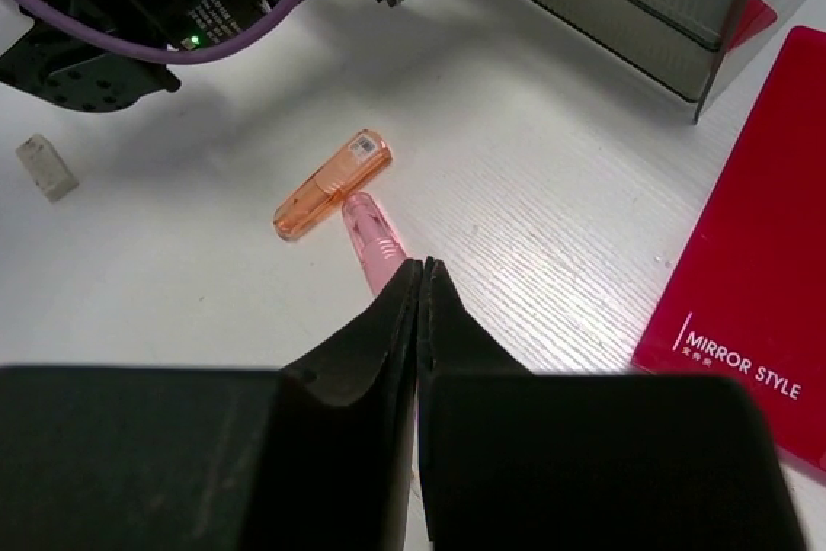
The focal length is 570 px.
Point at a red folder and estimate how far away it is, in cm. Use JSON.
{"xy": [812, 231], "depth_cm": 29.4}
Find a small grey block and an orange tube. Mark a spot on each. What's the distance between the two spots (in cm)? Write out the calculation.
Small grey block: pixel (44, 166), depth ≈ 40.1 cm
Orange tube: pixel (332, 185), depth ≈ 35.1 cm
Gap across the image ≈ 21.7 cm
Depth gap = 40.1 - 35.1 = 5.0 cm
Distance = sqrt(gap across the image^2 + depth gap^2) = sqrt(21.7^2 + 5.0^2) = 22.3 cm
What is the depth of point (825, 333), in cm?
27.1
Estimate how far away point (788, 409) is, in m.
0.259
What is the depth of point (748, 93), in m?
0.341
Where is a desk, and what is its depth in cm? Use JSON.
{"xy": [564, 188], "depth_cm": 33.6}
